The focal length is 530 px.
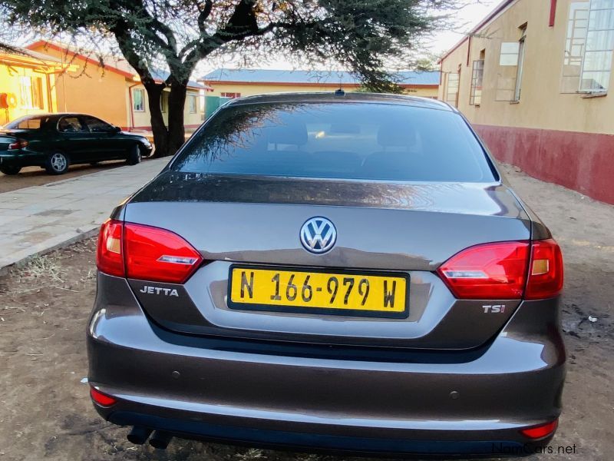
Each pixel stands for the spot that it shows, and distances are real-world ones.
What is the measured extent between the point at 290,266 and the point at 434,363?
0.55 m

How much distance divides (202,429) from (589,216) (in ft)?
24.2

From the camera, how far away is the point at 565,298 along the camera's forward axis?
14.4 ft

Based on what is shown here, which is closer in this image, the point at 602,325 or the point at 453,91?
the point at 602,325

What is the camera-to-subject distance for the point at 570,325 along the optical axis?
12.7 feet

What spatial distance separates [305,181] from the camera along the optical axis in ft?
6.75

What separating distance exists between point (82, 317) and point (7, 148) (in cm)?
961

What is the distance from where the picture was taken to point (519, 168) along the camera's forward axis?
1306 centimetres

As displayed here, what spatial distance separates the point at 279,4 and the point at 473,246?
13248 mm

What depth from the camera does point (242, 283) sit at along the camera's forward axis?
1.77m

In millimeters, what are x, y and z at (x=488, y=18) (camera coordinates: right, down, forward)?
(6406, -7462, 18859)

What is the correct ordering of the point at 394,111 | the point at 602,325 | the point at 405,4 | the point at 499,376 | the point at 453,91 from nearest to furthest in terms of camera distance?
the point at 499,376
the point at 394,111
the point at 602,325
the point at 405,4
the point at 453,91

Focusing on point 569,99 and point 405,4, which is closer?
point 569,99

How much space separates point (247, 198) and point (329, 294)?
1.45 feet

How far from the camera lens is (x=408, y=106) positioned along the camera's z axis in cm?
286

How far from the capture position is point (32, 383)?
2949mm

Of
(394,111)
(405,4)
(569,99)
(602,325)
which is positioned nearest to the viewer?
(394,111)

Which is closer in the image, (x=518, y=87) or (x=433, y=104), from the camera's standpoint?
(x=433, y=104)

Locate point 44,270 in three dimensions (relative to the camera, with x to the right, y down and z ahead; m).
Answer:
(-2.38, 0.36, 4.83)

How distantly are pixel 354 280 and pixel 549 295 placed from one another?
2.21 feet

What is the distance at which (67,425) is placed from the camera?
2.57 metres

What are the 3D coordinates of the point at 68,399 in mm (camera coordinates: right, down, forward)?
(-1248, 882, 2799)

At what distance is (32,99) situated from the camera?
23875 millimetres
